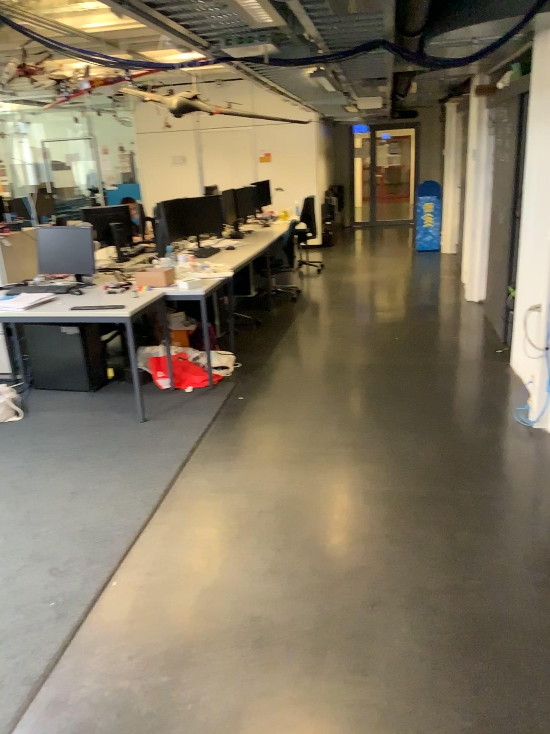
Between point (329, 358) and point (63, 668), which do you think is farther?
point (329, 358)

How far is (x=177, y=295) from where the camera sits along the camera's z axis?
4.21m

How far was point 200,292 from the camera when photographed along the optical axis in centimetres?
431

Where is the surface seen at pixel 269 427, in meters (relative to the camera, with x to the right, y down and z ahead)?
(-0.03, 0.41, 3.71)

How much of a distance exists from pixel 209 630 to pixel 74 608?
0.54 metres

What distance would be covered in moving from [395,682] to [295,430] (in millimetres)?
1873

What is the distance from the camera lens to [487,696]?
1811 mm

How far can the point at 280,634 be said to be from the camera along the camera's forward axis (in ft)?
6.91

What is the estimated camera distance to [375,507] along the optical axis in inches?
110

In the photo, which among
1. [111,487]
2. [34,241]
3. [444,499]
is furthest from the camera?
[34,241]

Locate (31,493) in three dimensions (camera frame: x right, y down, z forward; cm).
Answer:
(-123, 68, 310)

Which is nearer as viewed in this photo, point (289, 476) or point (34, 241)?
point (289, 476)

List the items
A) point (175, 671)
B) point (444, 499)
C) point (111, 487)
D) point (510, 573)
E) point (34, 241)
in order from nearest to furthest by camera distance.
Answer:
point (175, 671) < point (510, 573) < point (444, 499) < point (111, 487) < point (34, 241)

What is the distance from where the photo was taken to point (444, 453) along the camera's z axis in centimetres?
327

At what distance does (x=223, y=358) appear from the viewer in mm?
4750

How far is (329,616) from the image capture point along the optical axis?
2170 millimetres

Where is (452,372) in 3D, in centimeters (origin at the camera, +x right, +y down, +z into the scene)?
(130, 10, 442)

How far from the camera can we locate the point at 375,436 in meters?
3.51

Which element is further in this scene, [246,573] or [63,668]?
[246,573]

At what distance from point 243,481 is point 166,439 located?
2.41 feet

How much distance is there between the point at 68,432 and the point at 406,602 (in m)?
2.39

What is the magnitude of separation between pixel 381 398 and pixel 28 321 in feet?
7.71

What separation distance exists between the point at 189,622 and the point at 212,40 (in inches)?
111
